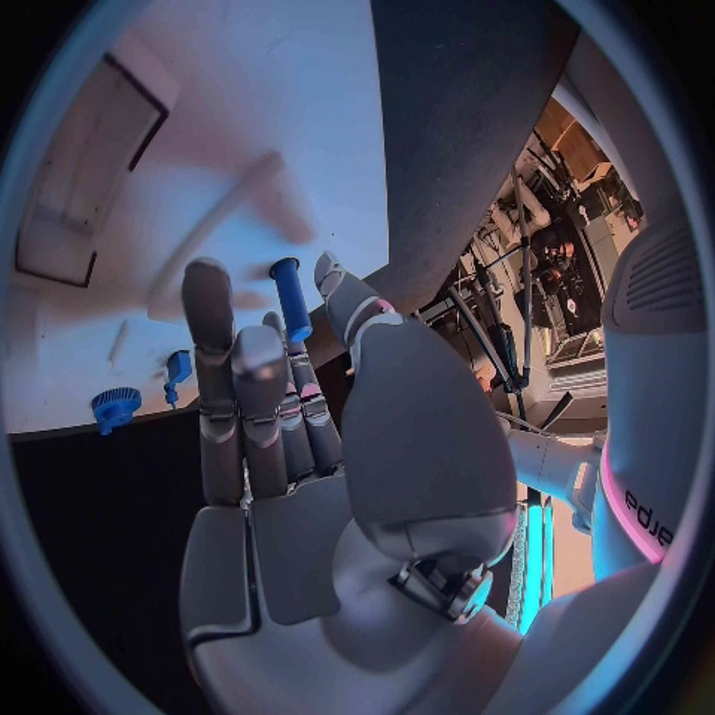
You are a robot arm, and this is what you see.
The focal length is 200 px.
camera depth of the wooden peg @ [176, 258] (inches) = No wooden peg in view
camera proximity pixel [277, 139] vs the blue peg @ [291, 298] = pixel [277, 139]
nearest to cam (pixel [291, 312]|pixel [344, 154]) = pixel [344, 154]
